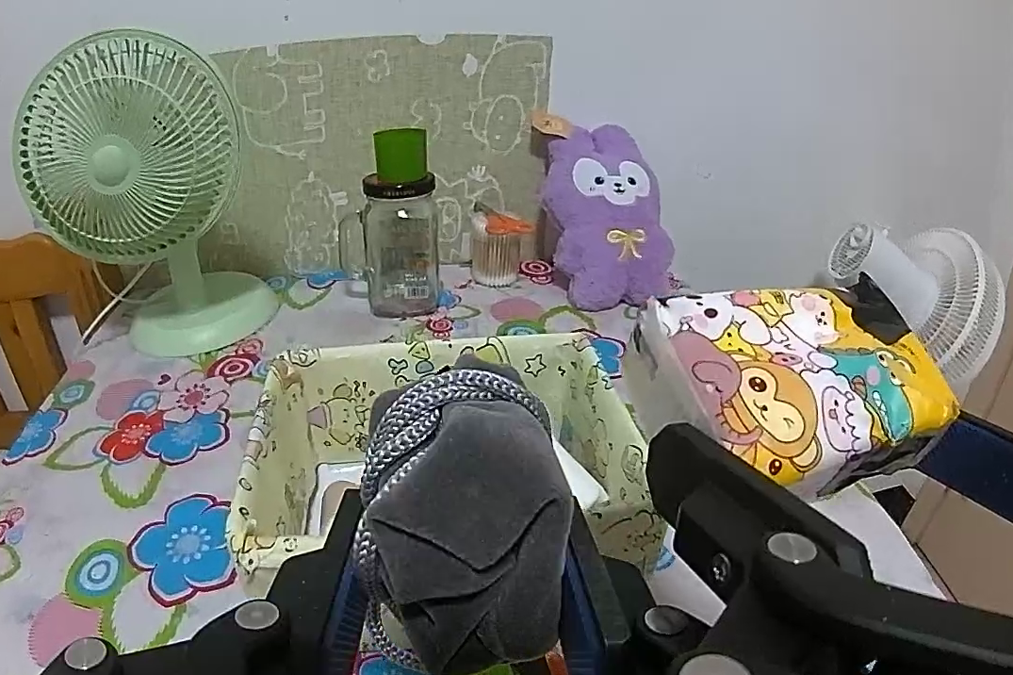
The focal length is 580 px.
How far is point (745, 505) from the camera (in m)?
0.082
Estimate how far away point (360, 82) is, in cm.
60.2
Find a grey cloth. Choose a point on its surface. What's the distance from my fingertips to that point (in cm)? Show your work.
Where the fingertips would meet: pixel (454, 509), depth ≈ 13.1 cm
Grey cloth: pixel (473, 534), depth ≈ 8.3 cm
Ahead = object depth - fingertip depth = 8.3 - 13.1 = -4.8 cm
Right of the fingertips ≈ 0.3 cm
Down from the fingertips ≈ -0.9 cm
Straight-line distance = sqrt(ahead^2 + right^2 + down^2) = sqrt((-4.8)^2 + 0.3^2 + (-0.9)^2) = 4.9 cm
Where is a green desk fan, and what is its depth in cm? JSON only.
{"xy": [127, 130], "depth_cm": 38.5}
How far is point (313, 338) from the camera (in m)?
0.564
